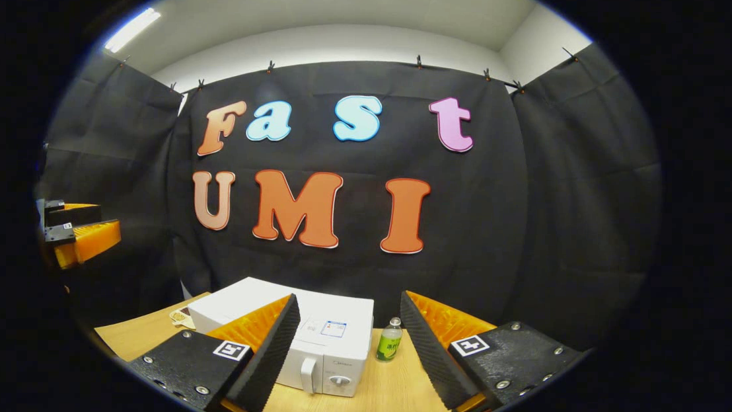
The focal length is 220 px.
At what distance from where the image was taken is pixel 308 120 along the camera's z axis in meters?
0.78

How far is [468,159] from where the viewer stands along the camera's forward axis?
782 millimetres

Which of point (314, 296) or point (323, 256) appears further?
point (323, 256)

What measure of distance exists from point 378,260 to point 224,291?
1.772ft

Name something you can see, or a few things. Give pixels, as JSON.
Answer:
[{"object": "narrow handle", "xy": [308, 375]}]

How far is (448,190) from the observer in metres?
0.77

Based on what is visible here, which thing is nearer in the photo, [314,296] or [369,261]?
[314,296]

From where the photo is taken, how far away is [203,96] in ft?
2.49

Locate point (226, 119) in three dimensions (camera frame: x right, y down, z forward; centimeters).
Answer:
(-64.7, -46.9, 75.3)

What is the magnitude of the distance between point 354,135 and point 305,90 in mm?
357

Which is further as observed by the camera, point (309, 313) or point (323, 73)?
point (323, 73)

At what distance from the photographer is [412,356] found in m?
0.52

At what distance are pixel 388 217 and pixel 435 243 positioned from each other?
215 mm

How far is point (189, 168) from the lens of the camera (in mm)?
753

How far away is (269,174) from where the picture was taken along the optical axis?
2.509 ft

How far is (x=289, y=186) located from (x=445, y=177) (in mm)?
609

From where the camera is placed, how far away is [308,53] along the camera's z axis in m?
0.89

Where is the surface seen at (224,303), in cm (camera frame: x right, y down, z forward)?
(-33.1, 27.0, 36.7)
